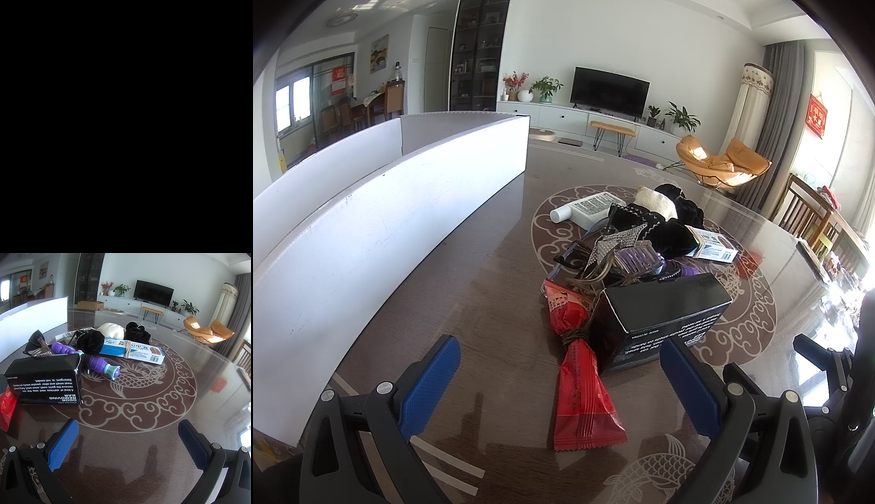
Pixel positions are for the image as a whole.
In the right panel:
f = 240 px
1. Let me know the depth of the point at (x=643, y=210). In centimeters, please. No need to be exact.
Approximately 25cm.
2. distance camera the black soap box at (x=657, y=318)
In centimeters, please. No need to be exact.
Approximately 13cm.
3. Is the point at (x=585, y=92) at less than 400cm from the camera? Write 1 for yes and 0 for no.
1
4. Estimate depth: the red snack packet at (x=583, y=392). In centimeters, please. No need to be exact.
Approximately 12cm.
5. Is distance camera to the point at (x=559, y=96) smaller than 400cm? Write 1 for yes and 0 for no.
1
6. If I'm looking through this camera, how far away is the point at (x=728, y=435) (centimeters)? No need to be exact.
Approximately 4cm.
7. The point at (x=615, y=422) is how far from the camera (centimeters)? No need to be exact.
Approximately 11cm.
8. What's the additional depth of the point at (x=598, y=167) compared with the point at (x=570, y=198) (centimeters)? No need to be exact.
Approximately 13cm.
